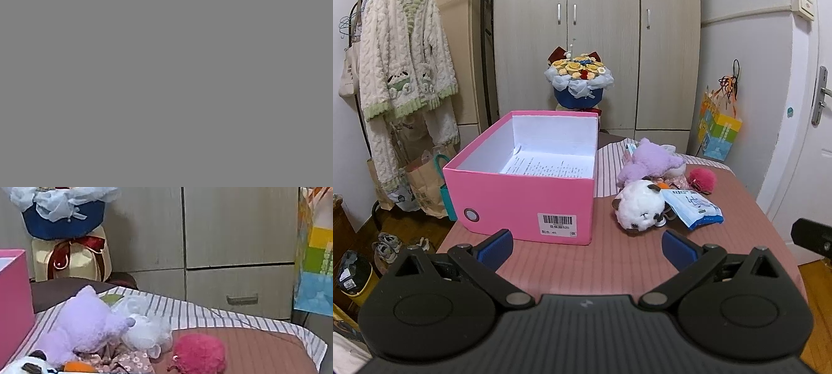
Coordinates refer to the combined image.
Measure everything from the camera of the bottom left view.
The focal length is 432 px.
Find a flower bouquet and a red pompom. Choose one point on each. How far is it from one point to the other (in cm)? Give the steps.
Flower bouquet: pixel (65, 189), depth ≈ 89.7 cm
Red pompom: pixel (200, 356), depth ≈ 44.9 cm
Offset in the image plane ≈ 38.3 cm
Depth offset = 89.7 − 44.9 = 44.8 cm
Distance = √(offset in the image plane² + depth offset²) = √(38.3² + 44.8²) = 58.9 cm
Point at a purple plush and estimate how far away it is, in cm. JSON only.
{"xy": [82, 325], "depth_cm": 44.7}
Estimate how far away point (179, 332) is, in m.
0.572
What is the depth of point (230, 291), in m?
1.291
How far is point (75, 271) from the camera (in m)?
1.033
